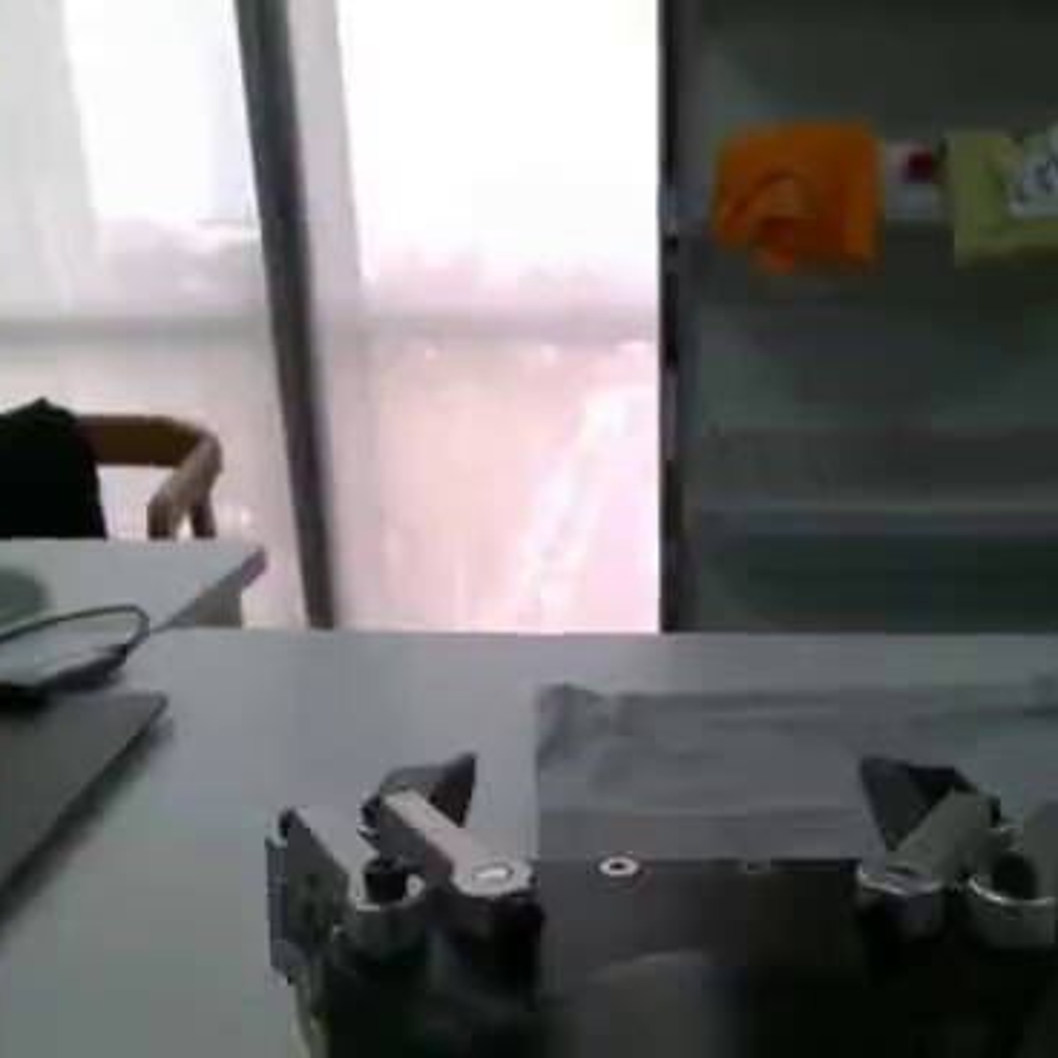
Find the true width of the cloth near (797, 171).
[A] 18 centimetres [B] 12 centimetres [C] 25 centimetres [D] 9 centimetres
[A]
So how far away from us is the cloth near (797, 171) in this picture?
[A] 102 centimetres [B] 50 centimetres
[A]
